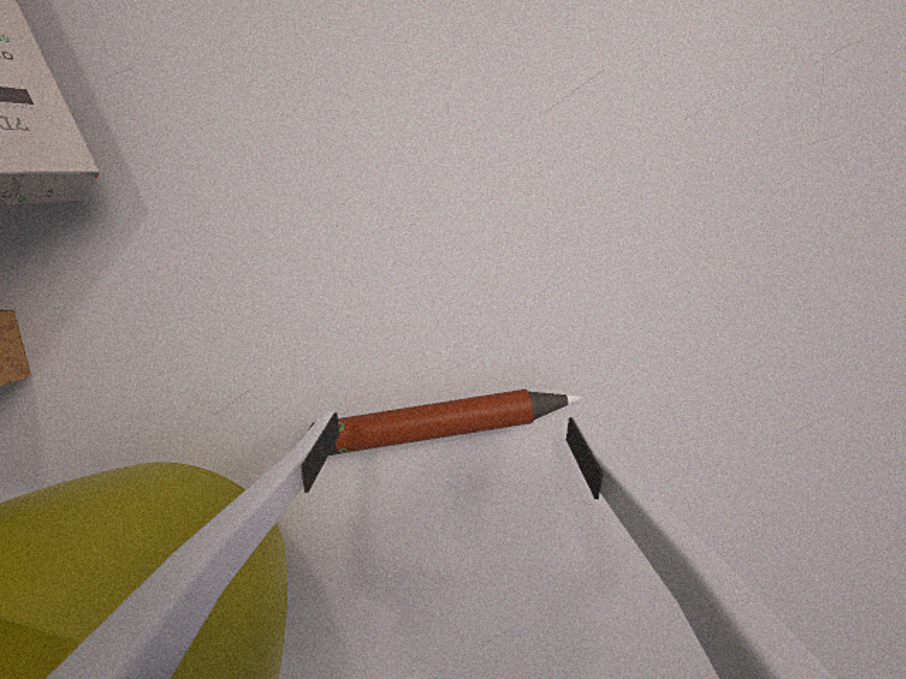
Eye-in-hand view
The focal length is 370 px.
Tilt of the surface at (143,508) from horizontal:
76 degrees
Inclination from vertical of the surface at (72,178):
0 degrees
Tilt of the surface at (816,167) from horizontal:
0 degrees
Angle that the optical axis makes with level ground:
75 degrees
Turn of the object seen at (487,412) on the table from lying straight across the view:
9 degrees
